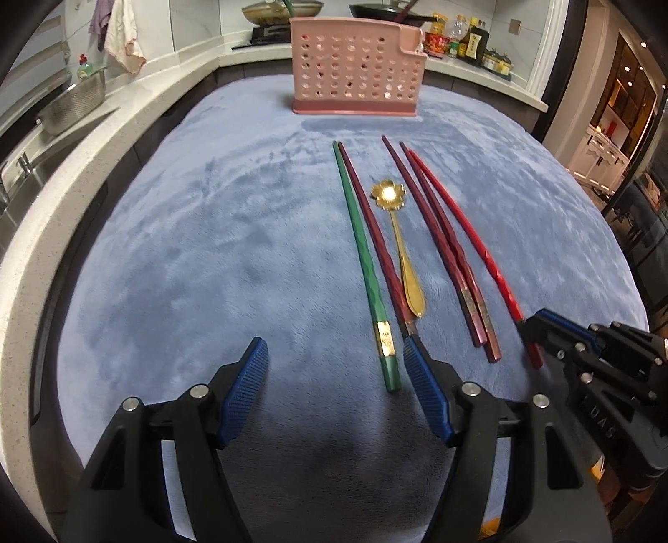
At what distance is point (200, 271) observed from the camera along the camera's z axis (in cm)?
15.5

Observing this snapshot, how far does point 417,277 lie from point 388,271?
0.067ft

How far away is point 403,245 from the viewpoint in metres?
0.180

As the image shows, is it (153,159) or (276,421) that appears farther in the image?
(153,159)

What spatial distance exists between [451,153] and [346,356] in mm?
260

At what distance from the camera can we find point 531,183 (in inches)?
9.66

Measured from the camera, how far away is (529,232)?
0.198m

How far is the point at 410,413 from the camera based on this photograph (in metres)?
0.118

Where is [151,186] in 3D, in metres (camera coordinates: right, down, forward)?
(-0.194, -0.089, 0.210)

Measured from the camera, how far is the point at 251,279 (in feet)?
0.511

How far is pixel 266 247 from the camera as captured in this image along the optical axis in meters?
0.169

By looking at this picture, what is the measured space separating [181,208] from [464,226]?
9.39 inches

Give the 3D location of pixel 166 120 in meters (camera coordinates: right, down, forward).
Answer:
(-0.319, -0.285, 0.348)

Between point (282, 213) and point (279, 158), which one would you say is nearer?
point (282, 213)

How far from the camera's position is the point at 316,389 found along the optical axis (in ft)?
0.408

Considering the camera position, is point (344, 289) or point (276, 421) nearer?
point (276, 421)

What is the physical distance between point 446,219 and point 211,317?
18.7 centimetres

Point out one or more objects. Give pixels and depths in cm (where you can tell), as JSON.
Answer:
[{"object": "pink perforated utensil holder", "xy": [356, 71], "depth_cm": 25.9}, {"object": "green chopstick", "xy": [366, 267], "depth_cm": 16.5}, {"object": "bright red chopstick", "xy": [480, 246], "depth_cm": 17.8}, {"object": "blue cloth", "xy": [209, 249], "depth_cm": 16.4}, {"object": "steel bowl", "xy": [75, 105]}, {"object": "gold spoon", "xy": [397, 243], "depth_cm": 18.0}]
